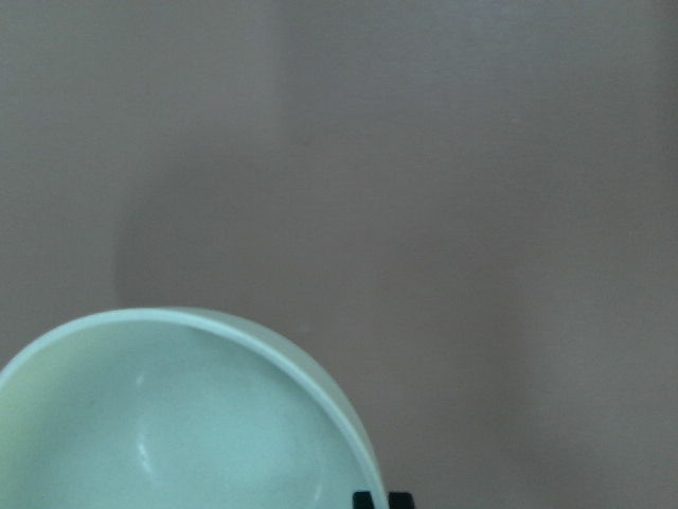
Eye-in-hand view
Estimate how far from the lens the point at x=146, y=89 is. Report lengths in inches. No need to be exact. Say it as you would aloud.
Ten inches.
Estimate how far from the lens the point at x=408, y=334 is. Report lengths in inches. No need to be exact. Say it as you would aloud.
Nine inches.
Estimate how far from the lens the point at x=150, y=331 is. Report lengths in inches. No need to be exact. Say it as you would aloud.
Eight inches.
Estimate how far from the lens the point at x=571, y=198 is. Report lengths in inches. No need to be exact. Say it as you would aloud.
Nine inches.
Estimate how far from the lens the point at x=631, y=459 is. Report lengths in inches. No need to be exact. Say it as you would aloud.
Nine inches.
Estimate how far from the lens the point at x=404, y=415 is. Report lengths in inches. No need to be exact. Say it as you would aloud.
Ten inches.
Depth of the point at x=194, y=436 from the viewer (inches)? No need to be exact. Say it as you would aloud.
Eight inches.
